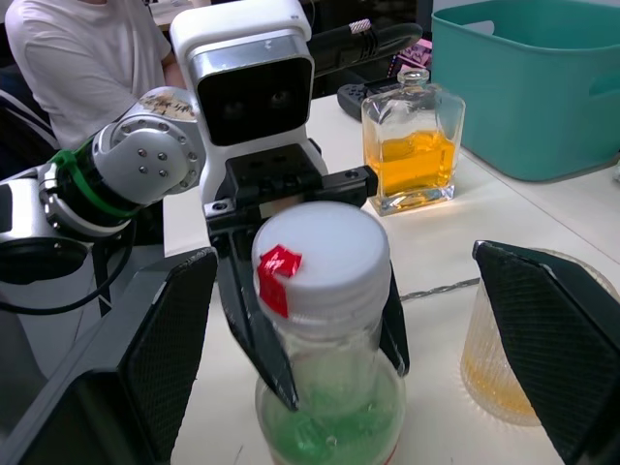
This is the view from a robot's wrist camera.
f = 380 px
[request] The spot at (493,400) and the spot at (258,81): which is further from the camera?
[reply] the spot at (493,400)
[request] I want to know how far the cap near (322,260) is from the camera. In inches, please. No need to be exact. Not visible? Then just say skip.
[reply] 4 inches
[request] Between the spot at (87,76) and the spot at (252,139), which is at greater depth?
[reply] the spot at (87,76)
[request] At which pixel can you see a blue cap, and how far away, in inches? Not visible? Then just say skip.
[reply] skip
